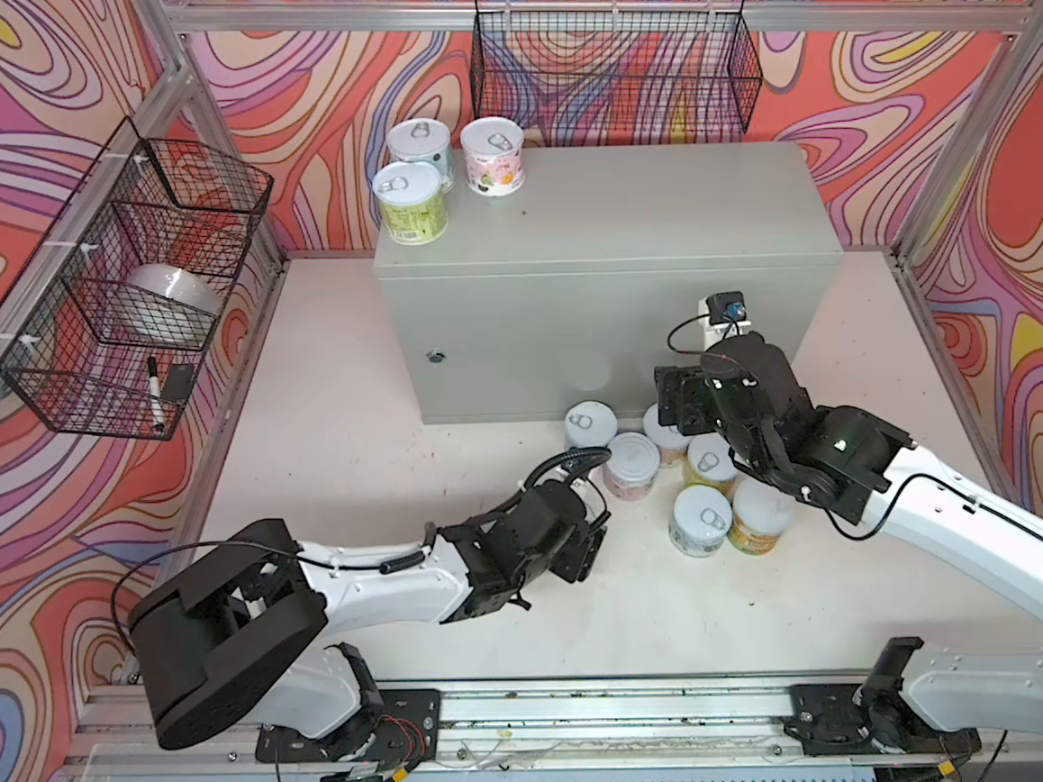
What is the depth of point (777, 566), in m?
0.877
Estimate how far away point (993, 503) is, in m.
0.478
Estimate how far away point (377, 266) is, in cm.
74.7
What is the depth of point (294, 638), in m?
0.431
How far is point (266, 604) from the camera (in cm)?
48.4
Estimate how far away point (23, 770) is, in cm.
67.3
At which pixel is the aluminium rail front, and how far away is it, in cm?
(538, 728), 76.2 cm
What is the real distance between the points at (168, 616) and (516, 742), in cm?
45.4
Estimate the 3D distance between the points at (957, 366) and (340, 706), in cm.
107.2
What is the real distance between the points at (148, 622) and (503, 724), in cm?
46.0
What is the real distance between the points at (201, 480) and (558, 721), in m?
0.626
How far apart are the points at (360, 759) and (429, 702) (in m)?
0.087
